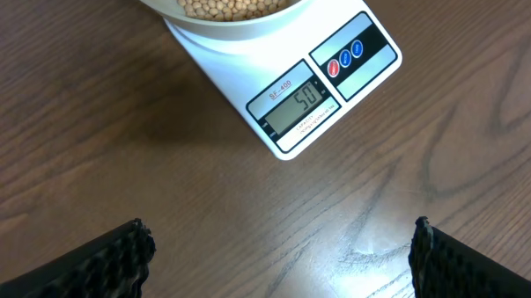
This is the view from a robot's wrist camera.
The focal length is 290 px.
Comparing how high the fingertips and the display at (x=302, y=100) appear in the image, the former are lower.
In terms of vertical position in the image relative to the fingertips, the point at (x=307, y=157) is further up.
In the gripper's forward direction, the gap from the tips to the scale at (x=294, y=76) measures 17.9 centimeters.
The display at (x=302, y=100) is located 17.2 centimeters from the end effector's fingertips.
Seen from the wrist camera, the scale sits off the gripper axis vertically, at 1.1 centimeters up.
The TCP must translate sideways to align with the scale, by 0.9 centimeters right.
